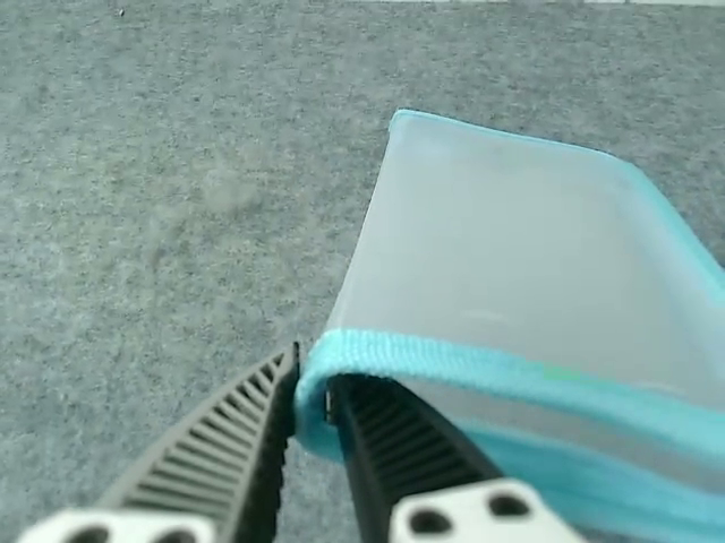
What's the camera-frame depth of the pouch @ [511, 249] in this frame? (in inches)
Approx. 8.2 inches
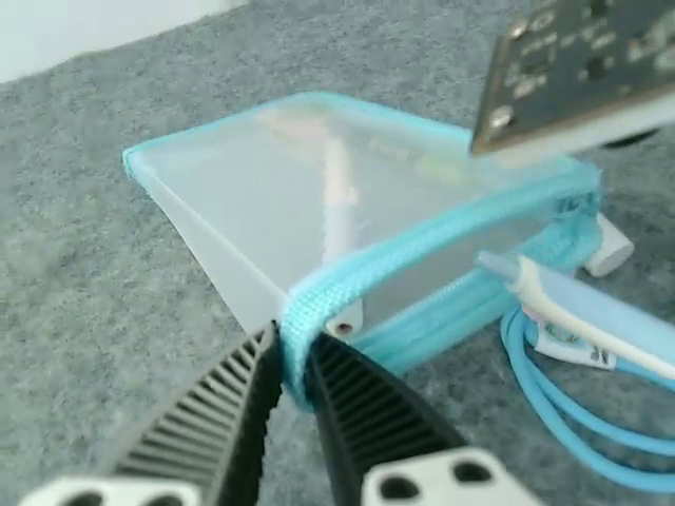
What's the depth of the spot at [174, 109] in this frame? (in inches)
Approx. 11.5 inches
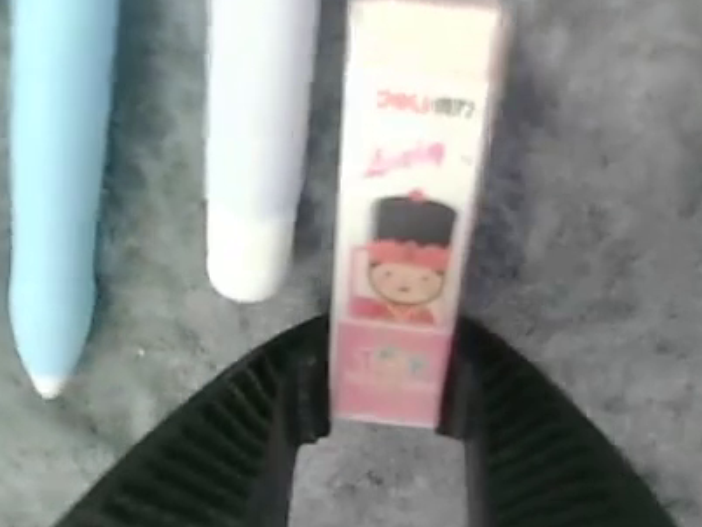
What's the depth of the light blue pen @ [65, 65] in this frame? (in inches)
Approx. 3.7 inches
